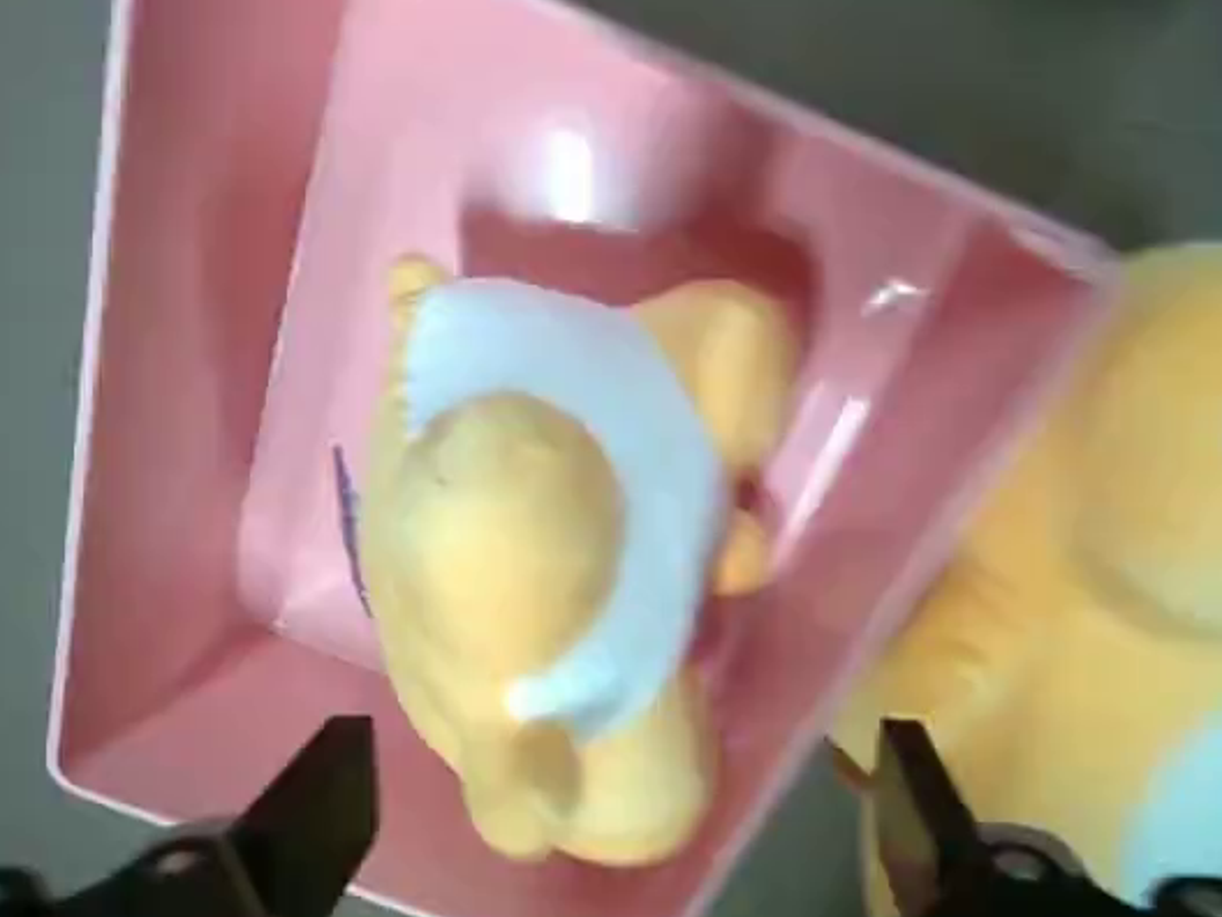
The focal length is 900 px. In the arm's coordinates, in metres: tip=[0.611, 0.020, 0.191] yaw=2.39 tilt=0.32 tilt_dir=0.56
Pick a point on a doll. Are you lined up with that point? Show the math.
Doll: at (549, 617)
Going straight down, the gripper lands at: (694, 439)
Error right in the picture: about -0.033 m
Error up in the picture: about -0.026 m
Picture right, in the arm's axes = (cos(yaw), sin(yaw)) = (cos(2.39), sin(2.39)) = (-0.731, 0.683)
Picture up, in the arm's axes = (-sin(yaw), cos(yaw)) = (-0.683, -0.731)
Move = error right * picture right + error up * picture up = -0.033 * (-0.731, 0.683) + (-0.026) * (-0.683, -0.731) = (0.042, -0.004) m
New position = tip + move = (0.611, 0.020) + (0.042, -0.004) = (0.653, 0.016) m
Distance to move = sqrt(0.042^2 + (-0.004)^2) = 0.042 m
Lined up (within 0.02 m)? 0.042 >= 0.02, so no
